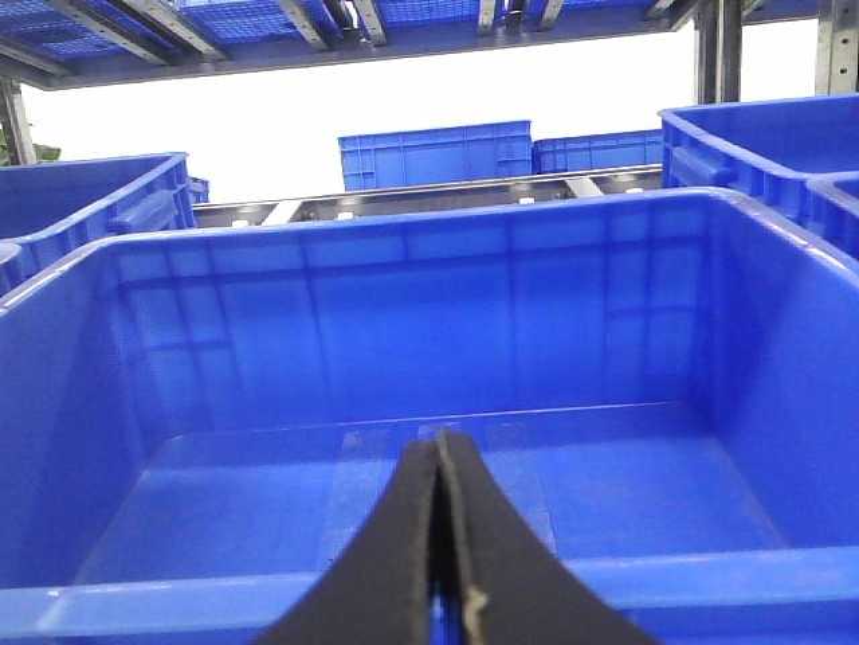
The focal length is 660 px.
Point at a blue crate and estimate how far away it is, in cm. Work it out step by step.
Position in the image: (487, 151)
Edge pixels: (342, 164), (530, 147)
Apparent size = √((530 - 342)² + (164 - 147)²) = 189 px
True size ≈ 42.1 cm
Depth = focal length · true size / apparent size = 660 · 42.1 / 189 = 147.0 cm
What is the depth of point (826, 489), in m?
0.32
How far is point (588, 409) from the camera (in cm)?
49.3
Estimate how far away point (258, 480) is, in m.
0.45
